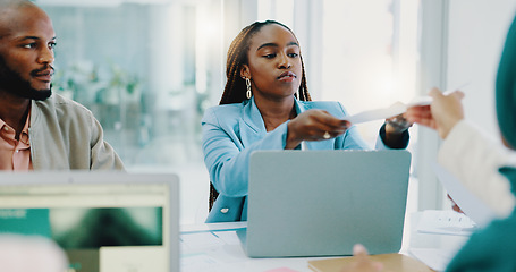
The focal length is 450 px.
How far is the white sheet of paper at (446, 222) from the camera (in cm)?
130.4
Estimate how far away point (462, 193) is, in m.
0.89
